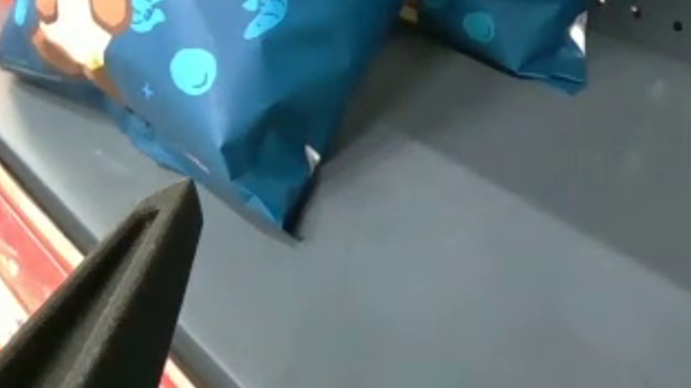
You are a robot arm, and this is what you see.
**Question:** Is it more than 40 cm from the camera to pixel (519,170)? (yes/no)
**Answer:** no

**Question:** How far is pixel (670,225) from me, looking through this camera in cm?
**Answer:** 24.5 cm

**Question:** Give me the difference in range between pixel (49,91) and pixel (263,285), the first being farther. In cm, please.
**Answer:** 12.5 cm

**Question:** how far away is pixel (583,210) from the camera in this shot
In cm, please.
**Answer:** 25.7 cm

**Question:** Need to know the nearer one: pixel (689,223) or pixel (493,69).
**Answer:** pixel (689,223)

